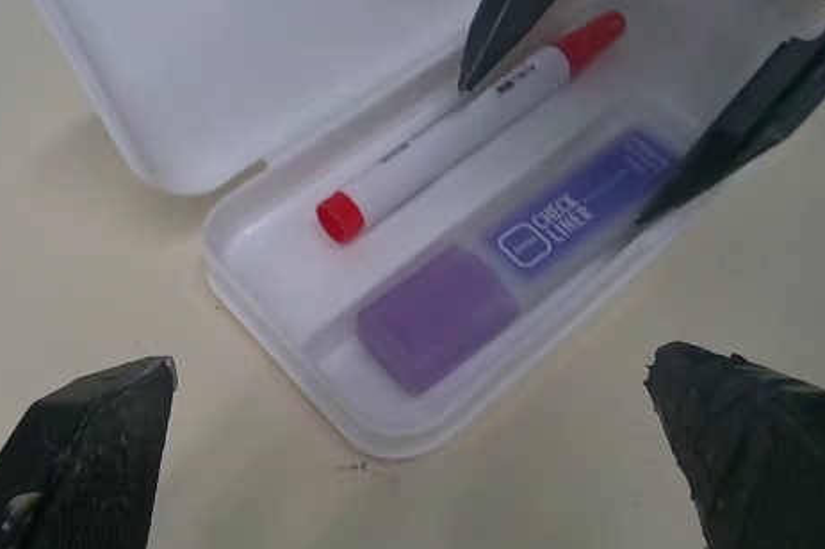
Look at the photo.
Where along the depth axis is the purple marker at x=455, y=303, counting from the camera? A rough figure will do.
18 cm

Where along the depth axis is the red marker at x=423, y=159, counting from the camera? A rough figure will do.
22 cm

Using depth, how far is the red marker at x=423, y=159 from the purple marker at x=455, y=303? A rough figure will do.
6 cm

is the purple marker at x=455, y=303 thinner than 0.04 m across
yep

